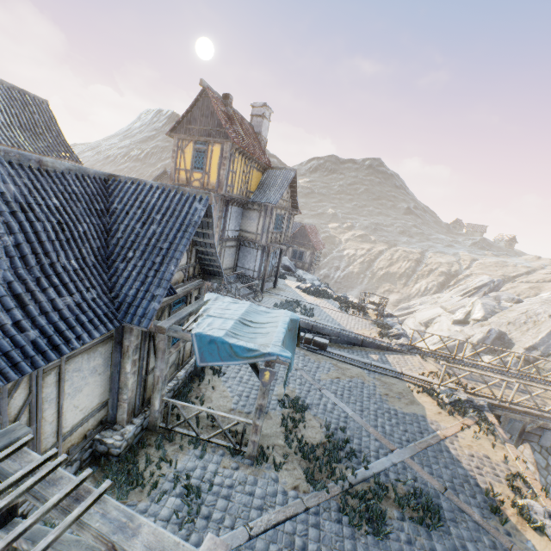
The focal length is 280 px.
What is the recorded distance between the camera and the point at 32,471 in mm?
2949

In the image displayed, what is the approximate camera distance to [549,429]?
1196 centimetres

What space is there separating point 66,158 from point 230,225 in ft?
32.4

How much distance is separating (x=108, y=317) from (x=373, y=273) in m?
63.0

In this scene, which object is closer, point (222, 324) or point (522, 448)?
point (222, 324)

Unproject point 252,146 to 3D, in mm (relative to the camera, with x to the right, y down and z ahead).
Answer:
(-1633, -9212, 19719)

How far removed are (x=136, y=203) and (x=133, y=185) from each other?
72 cm

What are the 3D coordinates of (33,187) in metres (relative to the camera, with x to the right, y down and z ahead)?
(-4.89, -1.78, 5.56)

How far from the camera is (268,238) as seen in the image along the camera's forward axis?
70.0 feet

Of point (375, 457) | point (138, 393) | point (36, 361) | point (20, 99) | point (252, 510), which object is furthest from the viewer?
point (20, 99)

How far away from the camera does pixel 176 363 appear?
9.17 m

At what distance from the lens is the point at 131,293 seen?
614cm

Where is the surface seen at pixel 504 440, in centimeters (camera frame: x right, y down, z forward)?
(814, 585, 977)

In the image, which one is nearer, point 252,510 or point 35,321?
point 35,321

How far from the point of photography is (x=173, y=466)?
656cm

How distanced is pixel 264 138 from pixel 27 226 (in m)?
21.5

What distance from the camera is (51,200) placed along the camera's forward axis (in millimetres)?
5793

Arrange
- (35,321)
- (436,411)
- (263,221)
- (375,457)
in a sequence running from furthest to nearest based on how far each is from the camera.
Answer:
1. (263,221)
2. (436,411)
3. (375,457)
4. (35,321)

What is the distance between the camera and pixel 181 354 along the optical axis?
9.34 meters

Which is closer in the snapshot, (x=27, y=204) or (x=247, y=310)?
(x=27, y=204)

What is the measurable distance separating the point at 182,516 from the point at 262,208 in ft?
59.6

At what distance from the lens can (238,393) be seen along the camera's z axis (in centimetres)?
963

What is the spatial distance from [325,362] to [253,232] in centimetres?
1182
